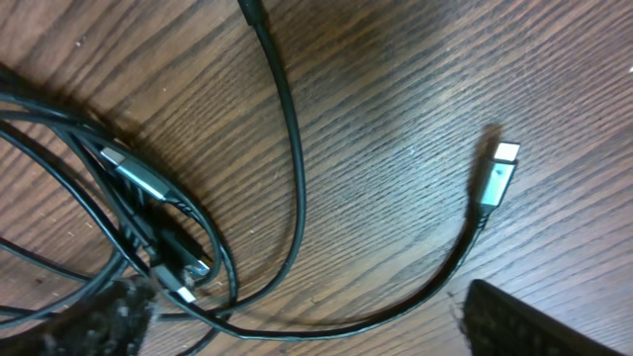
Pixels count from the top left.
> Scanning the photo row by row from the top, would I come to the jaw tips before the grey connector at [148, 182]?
No.
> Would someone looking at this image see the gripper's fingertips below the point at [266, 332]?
No.
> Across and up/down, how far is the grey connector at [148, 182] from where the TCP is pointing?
0.067 meters left, 0.015 meters up.
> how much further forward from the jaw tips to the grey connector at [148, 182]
Approx. 0.044 meters.
